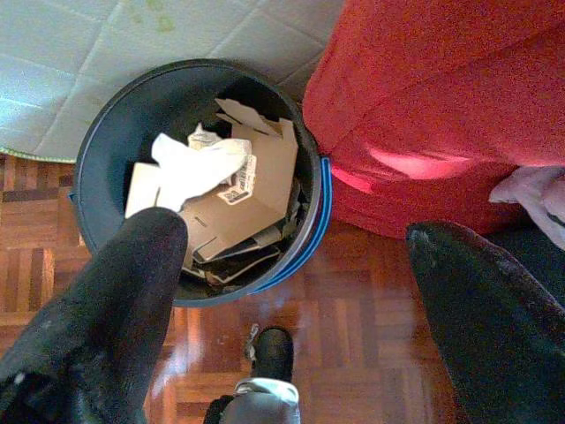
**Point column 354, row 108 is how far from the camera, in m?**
It's about 0.248 meters away.

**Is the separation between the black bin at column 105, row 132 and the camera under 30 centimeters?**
Nope

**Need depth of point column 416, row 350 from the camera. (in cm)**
62.5 centimeters, roughly.

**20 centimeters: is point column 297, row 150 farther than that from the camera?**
Yep

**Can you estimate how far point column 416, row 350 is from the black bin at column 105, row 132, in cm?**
About 60.1 centimeters, straight-line.

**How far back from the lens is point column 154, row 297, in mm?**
About 74 millimeters from the camera.

